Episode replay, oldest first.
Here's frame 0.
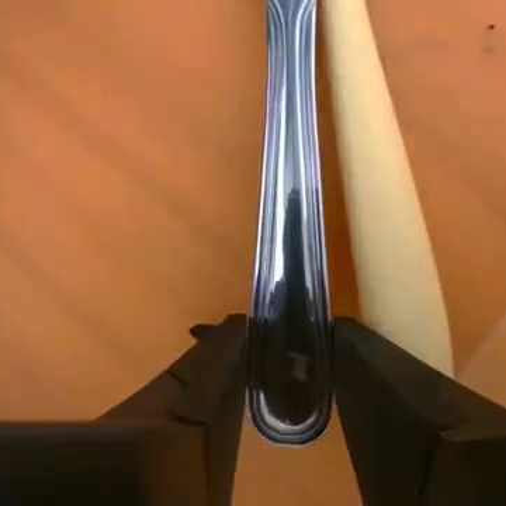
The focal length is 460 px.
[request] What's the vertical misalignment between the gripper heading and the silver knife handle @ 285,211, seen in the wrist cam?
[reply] up 1.2 inches
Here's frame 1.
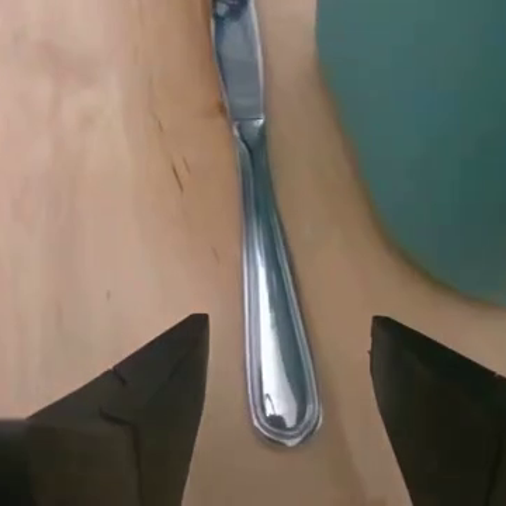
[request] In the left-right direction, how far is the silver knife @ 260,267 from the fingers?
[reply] left 0.3 inches
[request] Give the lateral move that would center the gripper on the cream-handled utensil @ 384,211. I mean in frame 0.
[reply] right 0.7 inches
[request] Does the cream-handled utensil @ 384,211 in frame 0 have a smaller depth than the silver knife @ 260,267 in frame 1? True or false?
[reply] true
